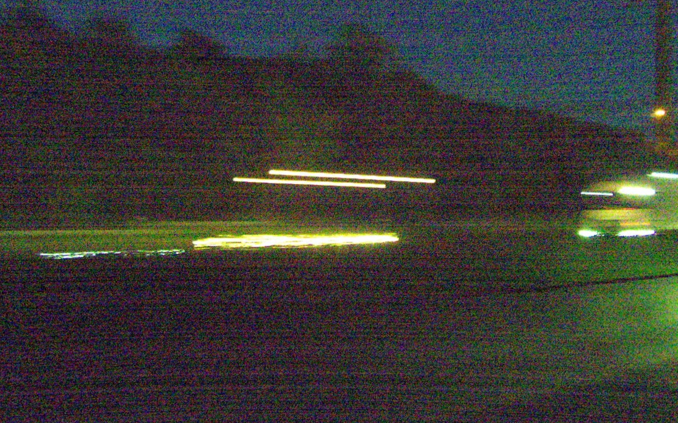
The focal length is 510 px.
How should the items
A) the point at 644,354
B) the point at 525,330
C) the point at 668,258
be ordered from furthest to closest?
the point at 668,258 > the point at 644,354 > the point at 525,330

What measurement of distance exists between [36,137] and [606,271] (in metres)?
28.1

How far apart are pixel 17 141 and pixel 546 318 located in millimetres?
25237

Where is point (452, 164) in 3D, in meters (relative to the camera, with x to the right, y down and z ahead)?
(9.02, -3.64, 41.23)

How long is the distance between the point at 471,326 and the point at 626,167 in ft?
214

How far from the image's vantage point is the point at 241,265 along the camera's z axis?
3658 mm

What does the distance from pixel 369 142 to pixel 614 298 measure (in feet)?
111

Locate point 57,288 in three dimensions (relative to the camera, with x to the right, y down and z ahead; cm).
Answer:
(-152, 40, 266)

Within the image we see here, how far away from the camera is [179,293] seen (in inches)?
119

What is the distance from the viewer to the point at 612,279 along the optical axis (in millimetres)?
5320

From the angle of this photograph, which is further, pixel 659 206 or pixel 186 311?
pixel 659 206

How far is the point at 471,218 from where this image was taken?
10330 millimetres

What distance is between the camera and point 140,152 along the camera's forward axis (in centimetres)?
2854

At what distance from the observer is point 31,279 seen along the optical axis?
2655mm

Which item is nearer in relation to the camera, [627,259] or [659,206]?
[627,259]

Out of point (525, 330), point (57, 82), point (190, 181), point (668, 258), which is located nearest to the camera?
point (525, 330)

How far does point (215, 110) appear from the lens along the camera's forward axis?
94.7ft

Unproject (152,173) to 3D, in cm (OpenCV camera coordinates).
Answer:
(-930, -184, 2472)

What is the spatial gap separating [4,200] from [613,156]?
72788mm

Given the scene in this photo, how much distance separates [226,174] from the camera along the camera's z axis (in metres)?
26.6

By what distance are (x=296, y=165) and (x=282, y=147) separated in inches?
91.3

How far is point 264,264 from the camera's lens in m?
3.46

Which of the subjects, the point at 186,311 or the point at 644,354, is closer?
the point at 186,311
